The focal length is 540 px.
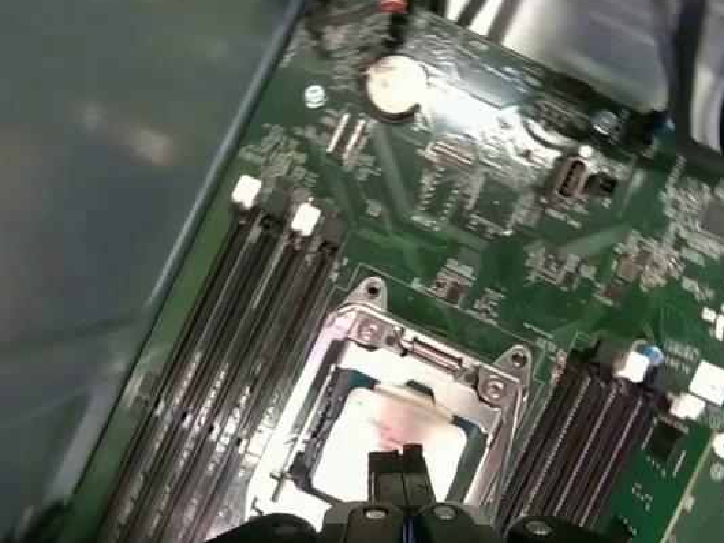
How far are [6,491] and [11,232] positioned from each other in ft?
0.298

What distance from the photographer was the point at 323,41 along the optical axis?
18.5 cm

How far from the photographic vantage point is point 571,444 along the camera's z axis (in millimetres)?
185

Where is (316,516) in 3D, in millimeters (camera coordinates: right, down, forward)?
(-15, 81, 180)

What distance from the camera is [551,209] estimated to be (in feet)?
0.613

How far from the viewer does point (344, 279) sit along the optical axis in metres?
0.187

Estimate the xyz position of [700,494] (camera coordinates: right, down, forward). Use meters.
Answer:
(0.119, 0.079, 0.190)

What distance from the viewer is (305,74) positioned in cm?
18.5

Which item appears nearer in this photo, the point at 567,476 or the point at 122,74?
the point at 122,74

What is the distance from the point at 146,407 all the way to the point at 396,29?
15.5 cm

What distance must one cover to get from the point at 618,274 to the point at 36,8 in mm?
178

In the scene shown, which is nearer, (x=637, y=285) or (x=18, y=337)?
(x=18, y=337)

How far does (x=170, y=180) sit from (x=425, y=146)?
0.085m

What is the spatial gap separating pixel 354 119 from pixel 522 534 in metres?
0.136

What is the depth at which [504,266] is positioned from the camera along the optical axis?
187 mm

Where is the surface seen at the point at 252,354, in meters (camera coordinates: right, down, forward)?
(-0.037, 0.028, 0.185)

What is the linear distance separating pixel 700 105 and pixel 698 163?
0.096 ft

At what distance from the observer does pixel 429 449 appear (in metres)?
0.180

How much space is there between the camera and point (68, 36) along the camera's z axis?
0.085 metres

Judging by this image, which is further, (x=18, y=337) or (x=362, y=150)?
(x=362, y=150)

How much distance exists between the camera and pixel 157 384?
0.610ft
